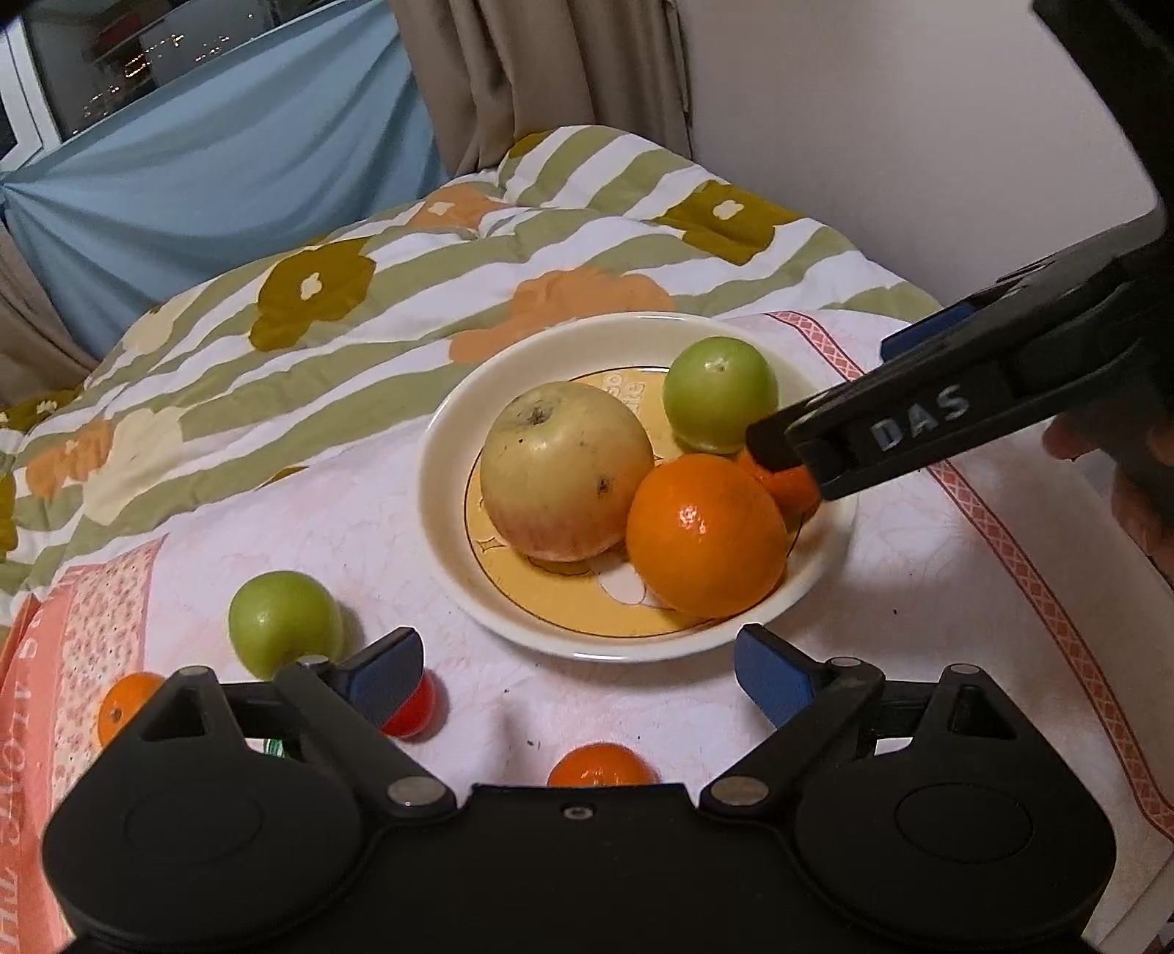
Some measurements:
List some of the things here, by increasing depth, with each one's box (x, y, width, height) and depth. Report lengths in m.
1. orange fruit: [547, 743, 110, 44], 0.163 m
2. orange fruit: [626, 454, 162, 165], 0.179 m
3. red tomato: [382, 669, 55, 70], 0.195 m
4. green fruit: [228, 570, 116, 110], 0.195 m
5. yellow apple: [481, 382, 174, 179], 0.196 m
6. orange fruit: [737, 448, 85, 72], 0.211 m
7. green fruit: [663, 337, 115, 117], 0.227 m
8. white plate: [412, 313, 444, 350], 0.269 m
9. striped floral blanket: [0, 126, 936, 510], 0.709 m
10. beige curtain: [390, 0, 301, 174], 0.845 m

